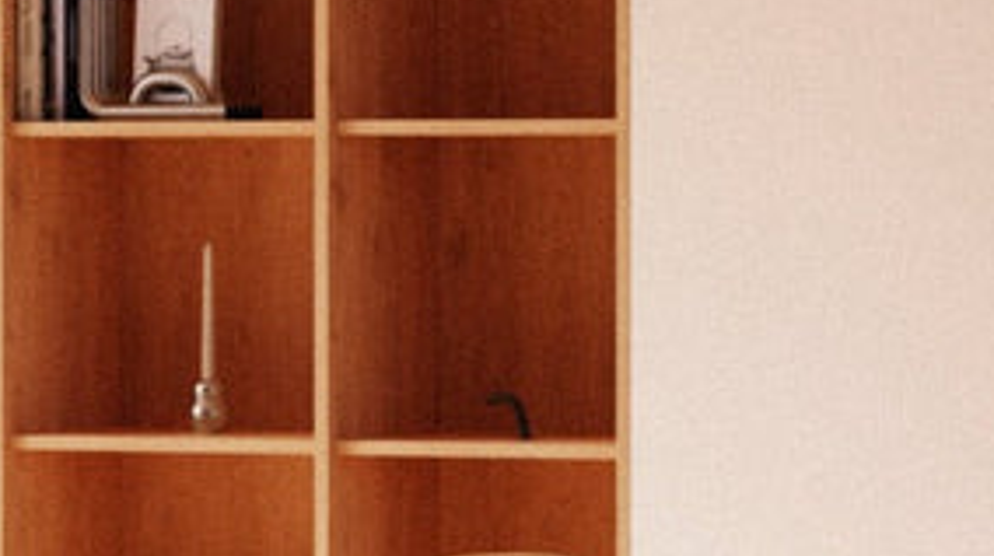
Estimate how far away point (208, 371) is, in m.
6.65
